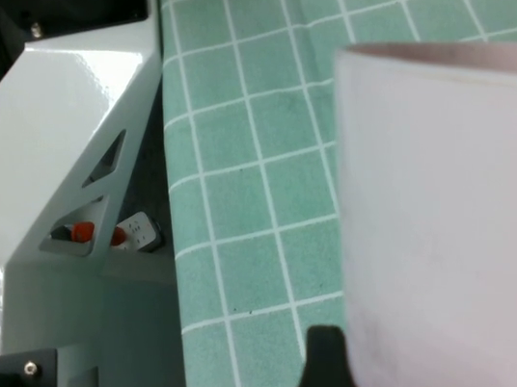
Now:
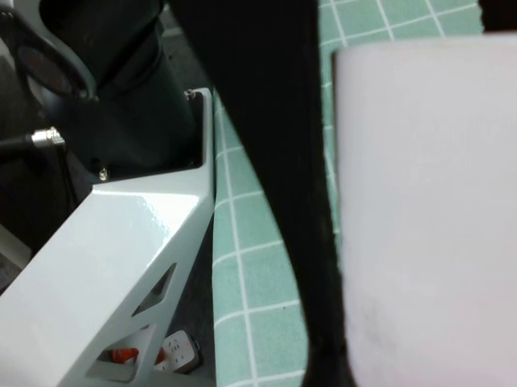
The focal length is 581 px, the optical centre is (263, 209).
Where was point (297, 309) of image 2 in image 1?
[256, 171]
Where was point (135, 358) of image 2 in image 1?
[92, 234]
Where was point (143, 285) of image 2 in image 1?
[91, 153]
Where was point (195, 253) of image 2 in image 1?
[145, 119]
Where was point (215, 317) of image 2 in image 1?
[169, 182]
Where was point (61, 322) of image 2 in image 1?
[5, 194]
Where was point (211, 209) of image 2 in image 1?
[159, 68]
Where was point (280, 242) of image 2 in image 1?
[235, 101]
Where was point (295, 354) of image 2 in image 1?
[253, 215]
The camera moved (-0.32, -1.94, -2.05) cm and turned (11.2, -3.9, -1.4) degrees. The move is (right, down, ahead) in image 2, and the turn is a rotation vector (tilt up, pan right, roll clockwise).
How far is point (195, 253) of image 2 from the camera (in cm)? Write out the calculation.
Match in image 1: (145, 119)
Lens distortion: small
Corrected for the turn = (145, 119) rotated by (-11.2, 3.9, 1.4) degrees = (188, 231)
Shift in y = 231 − 253 = -22 px
Pixels from centre = 231 − 209 = 22 px
Depth = (focal length × move down − pixels from centre × move ahead) / shift = (581 × (-1.94) − 22 × (-2.05)) / (-22) = (-1127.14 − (-45.1)) / (-22) = -1082.04 / (-22) = 49.2 cm
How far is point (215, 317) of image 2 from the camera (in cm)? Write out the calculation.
Match in image 1: (169, 182)
Lens distortion: small
Corrected for the turn = (169, 182) rotated by (-11.2, 3.9, 1.4) degrees = (208, 294)
Shift in y = 294 − 317 = -23 px
Pixels from centre = 294 − 209 = 85 px
Depth = (focal length × move down − pixels from centre × move ahead) / shift = (581 × (-1.94) − 85 × (-2.05)) / (-23) = (-1127.14 − (-174.25)) / (-23) = -952.89 / (-23) = 41.4 cm
